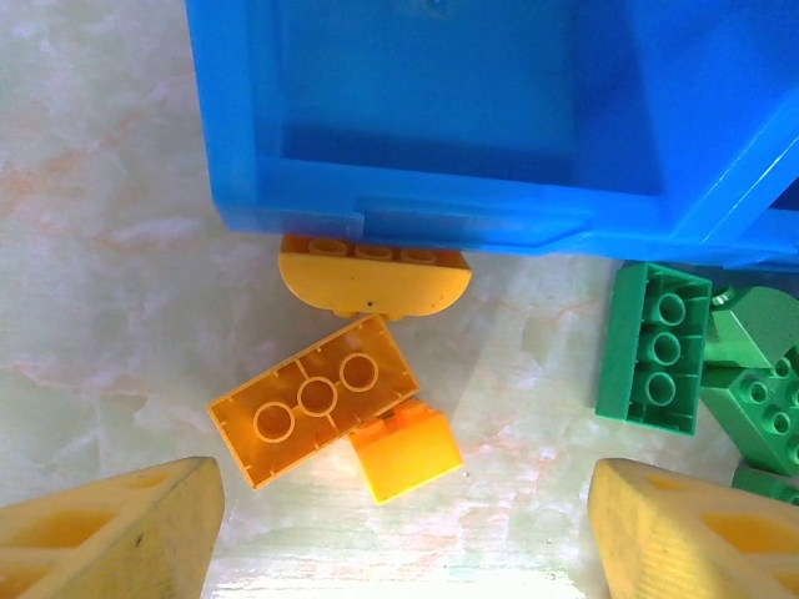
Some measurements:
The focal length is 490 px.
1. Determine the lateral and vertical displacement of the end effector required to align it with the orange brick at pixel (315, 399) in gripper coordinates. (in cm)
3.1 centimetres to the left, 3.9 centimetres down
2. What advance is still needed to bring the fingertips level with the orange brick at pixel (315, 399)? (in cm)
6.0 centimetres
